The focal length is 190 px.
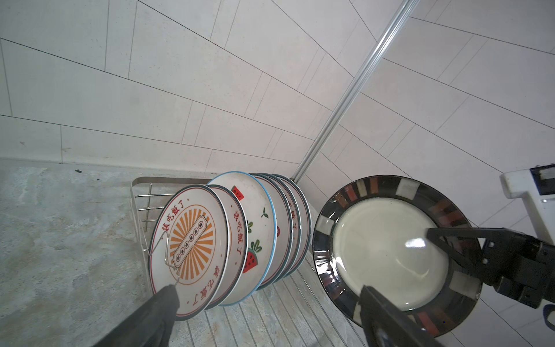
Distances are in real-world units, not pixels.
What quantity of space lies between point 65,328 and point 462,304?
0.520 metres

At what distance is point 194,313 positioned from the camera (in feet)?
0.818

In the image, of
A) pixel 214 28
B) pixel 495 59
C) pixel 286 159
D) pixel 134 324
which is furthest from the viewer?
pixel 286 159

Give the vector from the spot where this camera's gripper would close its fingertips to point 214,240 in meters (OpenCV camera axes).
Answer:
(-0.078, 0.025, 0.188)

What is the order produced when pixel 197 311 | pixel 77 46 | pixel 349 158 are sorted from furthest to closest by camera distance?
pixel 349 158 > pixel 77 46 > pixel 197 311

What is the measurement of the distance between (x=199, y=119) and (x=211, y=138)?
0.071 metres

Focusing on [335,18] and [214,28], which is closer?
[214,28]

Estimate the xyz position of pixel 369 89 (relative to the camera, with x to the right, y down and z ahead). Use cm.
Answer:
(39.0, -34.2, 73.8)

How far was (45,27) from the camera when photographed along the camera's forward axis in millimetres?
309

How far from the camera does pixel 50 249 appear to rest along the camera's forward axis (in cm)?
29.3

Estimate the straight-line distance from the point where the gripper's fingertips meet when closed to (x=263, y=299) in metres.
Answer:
0.350

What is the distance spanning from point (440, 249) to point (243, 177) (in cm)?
32.2

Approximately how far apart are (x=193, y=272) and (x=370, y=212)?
29.5 centimetres

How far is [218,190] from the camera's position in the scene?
12.68 inches

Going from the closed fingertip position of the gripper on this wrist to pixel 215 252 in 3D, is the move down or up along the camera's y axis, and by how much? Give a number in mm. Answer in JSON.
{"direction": "down", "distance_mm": 38}

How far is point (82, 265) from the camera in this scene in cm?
29.9

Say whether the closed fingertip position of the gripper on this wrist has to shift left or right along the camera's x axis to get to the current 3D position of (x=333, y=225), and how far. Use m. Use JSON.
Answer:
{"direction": "right", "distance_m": 0.116}

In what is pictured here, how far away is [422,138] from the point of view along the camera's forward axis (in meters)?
0.622

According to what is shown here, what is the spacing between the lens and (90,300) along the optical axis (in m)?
0.274

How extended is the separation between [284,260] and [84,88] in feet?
1.592

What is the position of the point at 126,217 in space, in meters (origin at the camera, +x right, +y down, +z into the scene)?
(-0.285, 0.060, 0.389)

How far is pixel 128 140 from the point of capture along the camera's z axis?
476 mm

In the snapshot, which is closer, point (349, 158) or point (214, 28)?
point (214, 28)

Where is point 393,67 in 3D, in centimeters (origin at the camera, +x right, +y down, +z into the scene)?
(44.6, -38.7, 68.3)

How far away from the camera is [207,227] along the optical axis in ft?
0.967

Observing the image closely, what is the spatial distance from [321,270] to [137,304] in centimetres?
29.3
